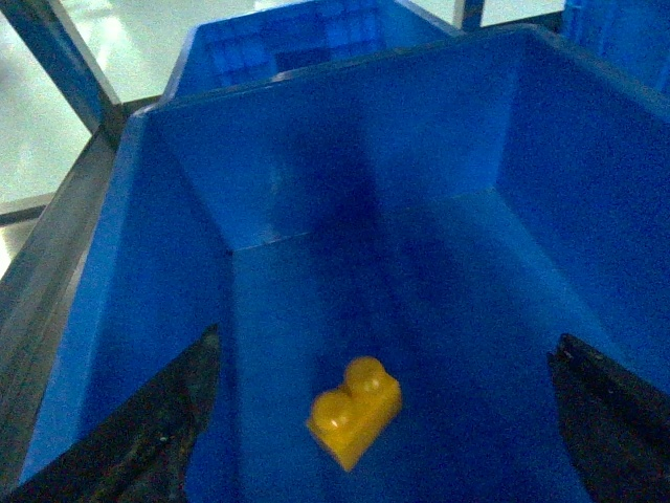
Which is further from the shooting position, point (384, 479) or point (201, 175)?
point (201, 175)

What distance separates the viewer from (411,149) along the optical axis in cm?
41.8

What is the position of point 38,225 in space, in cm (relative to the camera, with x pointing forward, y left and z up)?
(52.4, 37.8, 4.3)

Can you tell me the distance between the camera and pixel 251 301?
41.3 cm

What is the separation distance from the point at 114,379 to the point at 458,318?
27.0 cm

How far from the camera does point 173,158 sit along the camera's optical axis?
1.211ft

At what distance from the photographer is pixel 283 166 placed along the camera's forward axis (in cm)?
40.3

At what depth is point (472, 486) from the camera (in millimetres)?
278

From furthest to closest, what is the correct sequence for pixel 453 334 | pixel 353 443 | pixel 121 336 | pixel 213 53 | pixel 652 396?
1. pixel 213 53
2. pixel 453 334
3. pixel 353 443
4. pixel 121 336
5. pixel 652 396

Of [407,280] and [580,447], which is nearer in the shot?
[580,447]

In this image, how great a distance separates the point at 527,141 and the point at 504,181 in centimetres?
6.2

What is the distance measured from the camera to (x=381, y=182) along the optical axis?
0.438 m

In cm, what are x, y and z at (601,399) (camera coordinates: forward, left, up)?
(8.5, -5.2, -2.8)

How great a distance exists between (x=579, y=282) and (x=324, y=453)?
251 millimetres

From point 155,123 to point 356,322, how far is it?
24.0 centimetres

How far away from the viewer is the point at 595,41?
2.244 feet

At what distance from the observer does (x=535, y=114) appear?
36.4 cm

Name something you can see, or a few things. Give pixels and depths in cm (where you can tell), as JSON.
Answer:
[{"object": "big blue bin", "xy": [158, 241]}, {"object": "yellow block", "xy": [354, 411], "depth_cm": 27.4}]
